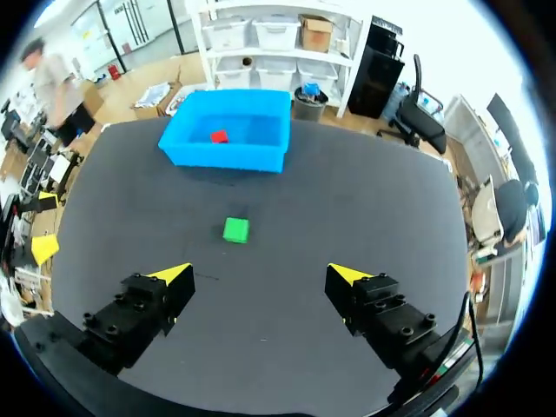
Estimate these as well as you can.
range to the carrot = Not visible.
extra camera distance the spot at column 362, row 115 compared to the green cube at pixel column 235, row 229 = 117 cm.
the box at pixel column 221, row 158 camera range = 30 cm.
